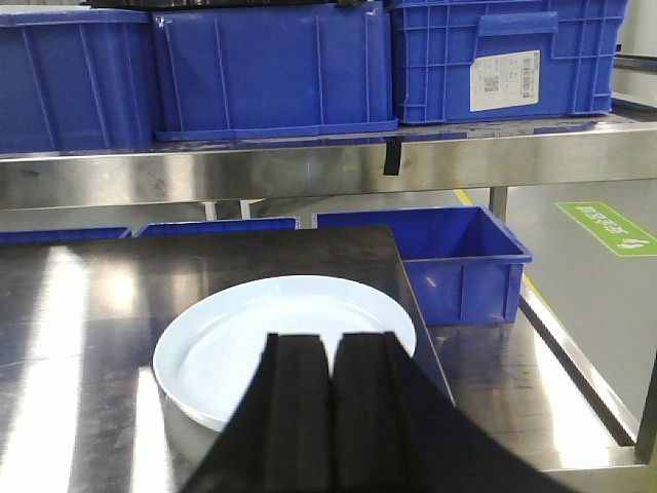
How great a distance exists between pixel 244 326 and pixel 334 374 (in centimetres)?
33.1

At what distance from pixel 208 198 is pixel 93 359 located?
0.25m

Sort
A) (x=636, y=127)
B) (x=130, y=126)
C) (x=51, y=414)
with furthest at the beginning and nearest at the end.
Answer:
(x=130, y=126) → (x=636, y=127) → (x=51, y=414)

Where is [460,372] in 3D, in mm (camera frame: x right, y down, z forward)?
(270, 295, 1045)

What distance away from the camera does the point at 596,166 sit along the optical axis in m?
0.59

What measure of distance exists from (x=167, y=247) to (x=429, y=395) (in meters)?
0.54

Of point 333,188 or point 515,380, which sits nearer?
point 333,188

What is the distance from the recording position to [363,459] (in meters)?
0.08

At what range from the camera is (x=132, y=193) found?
0.60 metres

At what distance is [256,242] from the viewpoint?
1.943 ft

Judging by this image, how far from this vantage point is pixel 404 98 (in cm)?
76.3

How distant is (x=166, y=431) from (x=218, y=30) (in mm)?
569

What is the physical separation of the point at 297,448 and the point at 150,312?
1.328 feet

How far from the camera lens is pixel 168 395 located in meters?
0.32

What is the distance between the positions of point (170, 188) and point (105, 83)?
0.536 feet

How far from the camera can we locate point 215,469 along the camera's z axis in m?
0.07

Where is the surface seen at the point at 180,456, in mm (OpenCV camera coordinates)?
(-86, 133, 298)

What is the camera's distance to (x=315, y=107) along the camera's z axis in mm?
752

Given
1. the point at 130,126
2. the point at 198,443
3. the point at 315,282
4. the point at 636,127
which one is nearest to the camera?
the point at 198,443

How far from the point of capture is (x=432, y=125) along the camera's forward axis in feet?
2.49

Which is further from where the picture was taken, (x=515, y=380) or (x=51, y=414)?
(x=515, y=380)

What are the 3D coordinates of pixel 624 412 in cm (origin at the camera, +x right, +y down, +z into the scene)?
(51.1, 31.9, 88.7)

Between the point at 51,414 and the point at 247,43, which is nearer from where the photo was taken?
the point at 51,414
